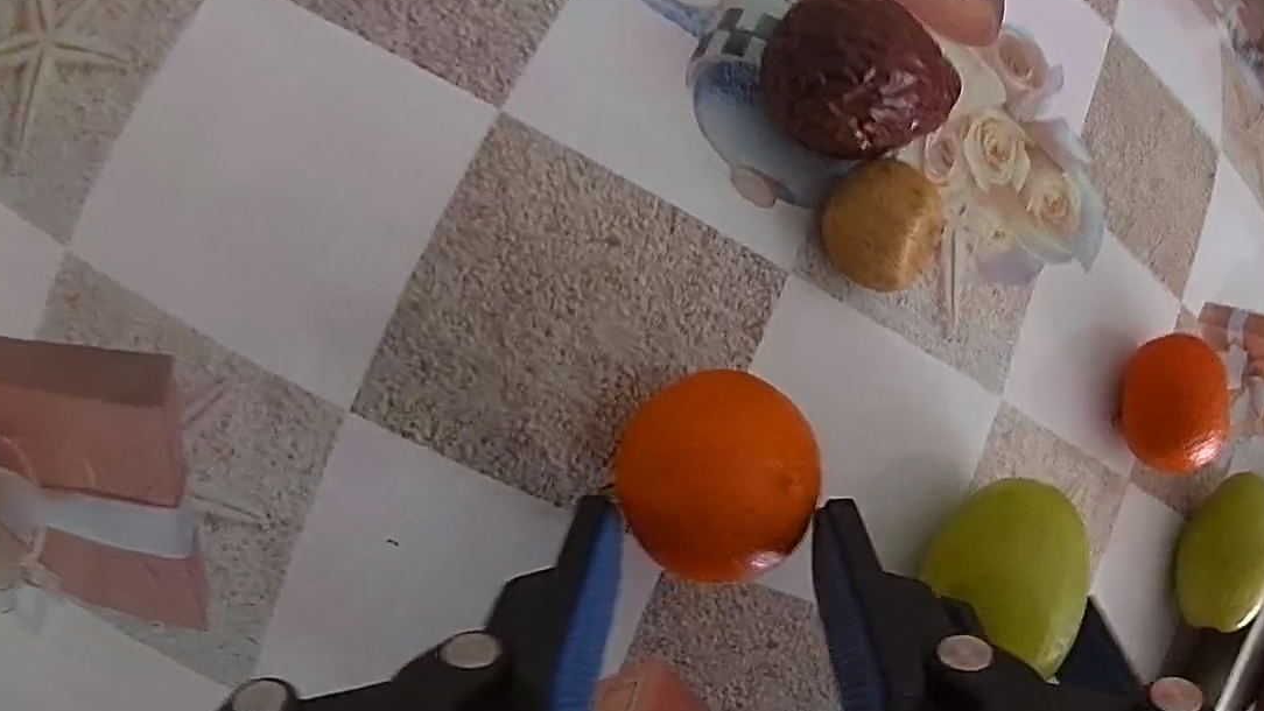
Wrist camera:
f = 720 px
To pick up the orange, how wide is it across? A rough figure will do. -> Something like 4 cm.
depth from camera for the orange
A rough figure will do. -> It's about 11 cm away.
